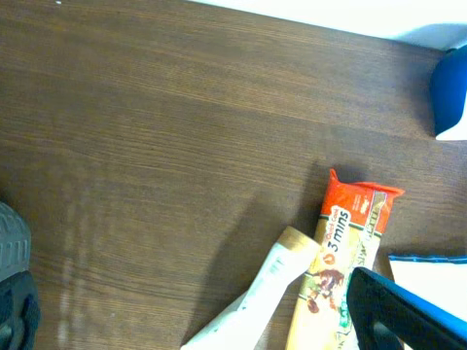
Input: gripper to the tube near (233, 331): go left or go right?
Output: right
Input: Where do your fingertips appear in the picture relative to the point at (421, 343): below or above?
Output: above
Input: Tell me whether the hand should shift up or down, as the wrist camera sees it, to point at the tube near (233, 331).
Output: down
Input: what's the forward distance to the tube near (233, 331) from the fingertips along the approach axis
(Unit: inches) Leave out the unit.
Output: 7.9
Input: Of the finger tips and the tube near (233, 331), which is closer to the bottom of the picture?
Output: the tube near (233, 331)
